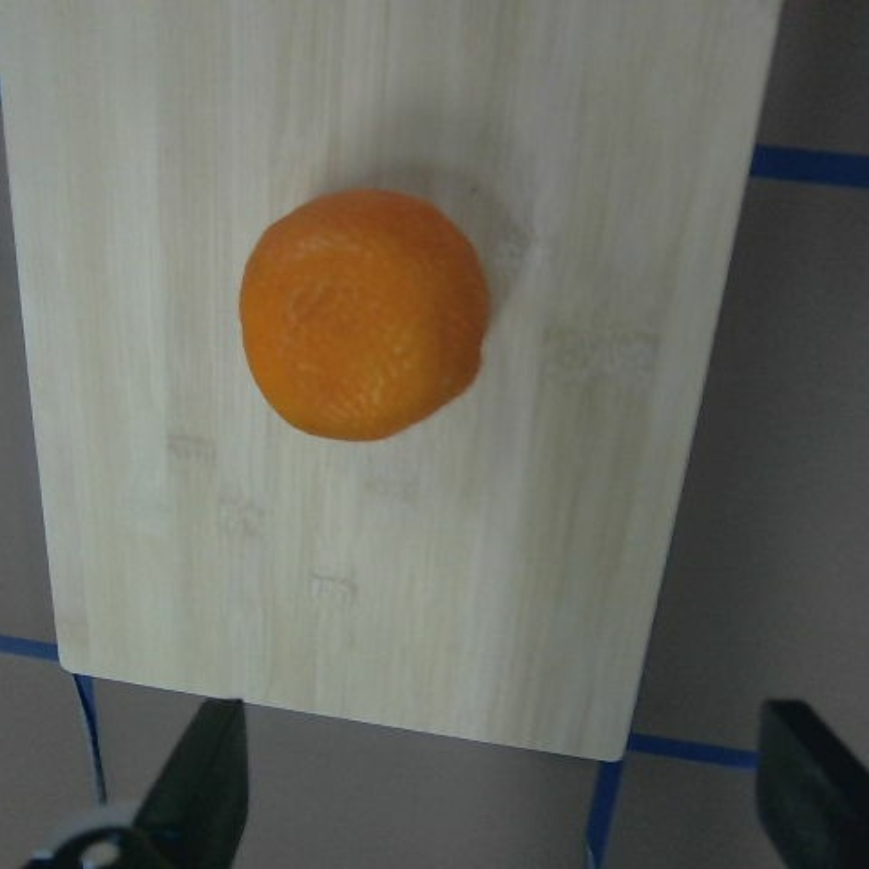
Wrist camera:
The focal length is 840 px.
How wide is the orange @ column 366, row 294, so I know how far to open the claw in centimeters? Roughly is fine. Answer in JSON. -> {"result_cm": 7}
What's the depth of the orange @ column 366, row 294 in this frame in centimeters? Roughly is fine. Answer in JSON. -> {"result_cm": 20}
